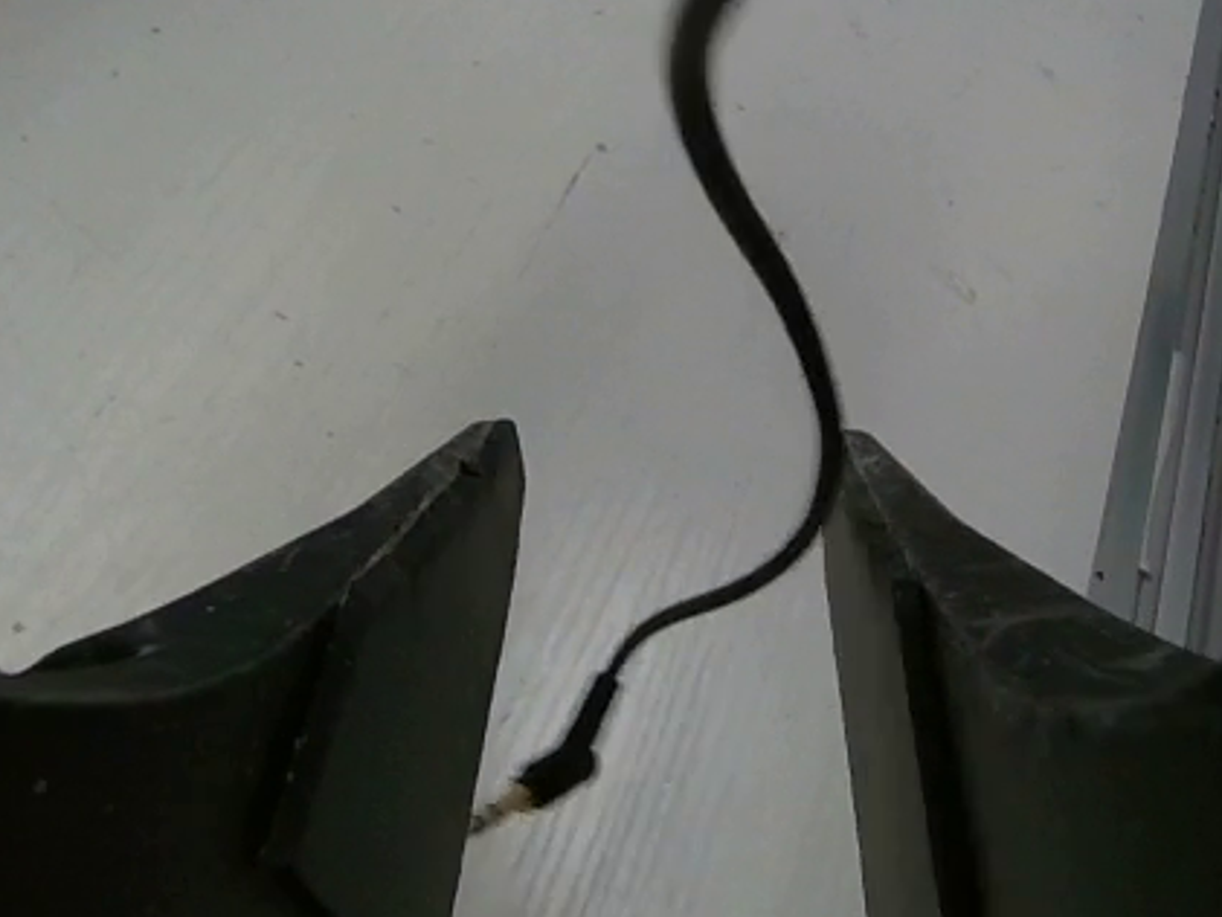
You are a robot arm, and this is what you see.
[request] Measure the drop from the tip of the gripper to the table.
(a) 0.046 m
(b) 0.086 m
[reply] b
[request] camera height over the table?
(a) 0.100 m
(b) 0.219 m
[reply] b
